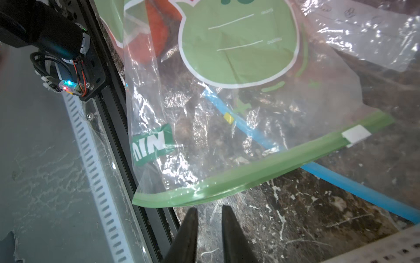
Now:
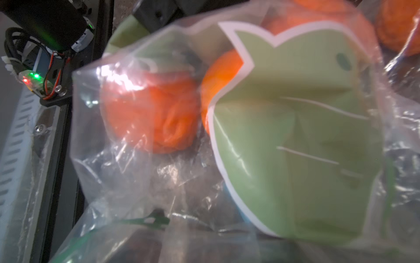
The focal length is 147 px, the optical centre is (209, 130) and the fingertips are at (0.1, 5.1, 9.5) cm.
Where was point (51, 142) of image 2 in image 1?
[100, 121]
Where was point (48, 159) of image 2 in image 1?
[104, 131]
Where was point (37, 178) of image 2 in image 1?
[105, 143]
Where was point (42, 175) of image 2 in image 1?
[106, 140]
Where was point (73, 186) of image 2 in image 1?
[126, 139]
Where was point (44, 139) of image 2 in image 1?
[95, 121]
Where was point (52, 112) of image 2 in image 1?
[91, 104]
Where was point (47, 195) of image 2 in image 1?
[114, 149]
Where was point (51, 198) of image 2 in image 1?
[117, 149]
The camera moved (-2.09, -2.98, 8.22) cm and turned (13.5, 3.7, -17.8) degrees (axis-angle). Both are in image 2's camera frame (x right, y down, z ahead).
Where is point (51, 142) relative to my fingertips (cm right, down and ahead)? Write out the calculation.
Same point in image 1: (100, 121)
Lens distortion: small
Corrected for the turn = (100, 121) rotated by (-13.5, -3.7, 17.8) degrees = (89, 120)
Disparity in x = 89 - 51 = 38 px
Pixels from centre = 89 - 209 = -120 px
Depth = (focal length × move right - pixels from centre × move ahead) / disparity = (147 × (-2.09) - (-120) × 8.22) / 38 = (-307.23 - (-986.4)) / 38 = 679.17 / 38 = 17.9 cm
Right of the camera ≈ -19.4 cm
Down from the camera ≈ 1.4 cm
From the fingertips = (right, down, depth) - fingertips = (-19.4, 1.4, 17.9) - (0.1, 5.1, 9.5) = (-19.5, -3.7, 8.4) cm
Is that point where the fingertips would close? no
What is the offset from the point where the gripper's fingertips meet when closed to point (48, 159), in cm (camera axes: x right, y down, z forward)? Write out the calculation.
Same point in image 1: (104, 131)
Lens distortion: small
Corrected for the turn = (104, 131) rotated by (-13.5, -3.7, 17.8) degrees = (88, 131)
Disparity in x = 88 - 48 = 40 px
Pixels from centre = 88 - 209 = -121 px
Depth = (focal length × move right - pixels from centre × move ahead) / disparity = (147 × (-2.09) - (-121) × 8.22) / 40 = (-307.23 - (-994.62)) / 40 = 687.39 / 40 = 17.2 cm
Right of the camera ≈ -18.9 cm
Down from the camera ≈ 3.2 cm
From the fingertips = (right, down, depth) - fingertips = (-18.9, 3.2, 17.2) - (0.1, 5.1, 9.5) = (-19.0, -1.9, 7.7) cm
Is that point where the fingertips would close? no
